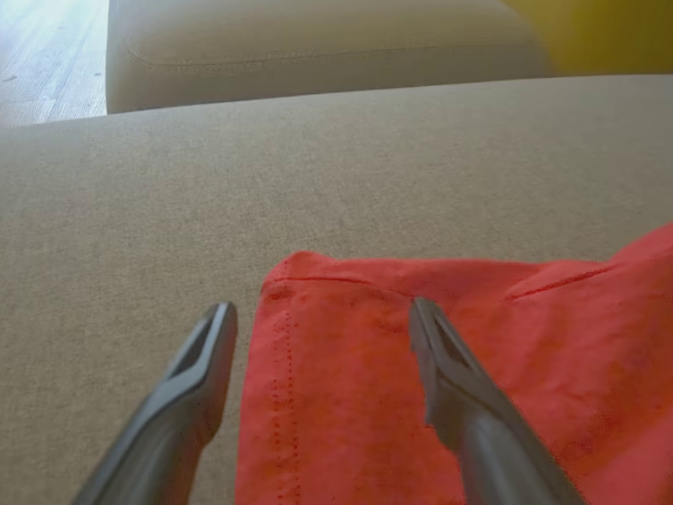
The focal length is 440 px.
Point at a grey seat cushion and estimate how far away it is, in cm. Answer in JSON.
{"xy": [259, 16], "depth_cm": 50.9}
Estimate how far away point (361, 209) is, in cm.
21.5
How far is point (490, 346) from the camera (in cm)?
15.3
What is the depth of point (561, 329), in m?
0.151
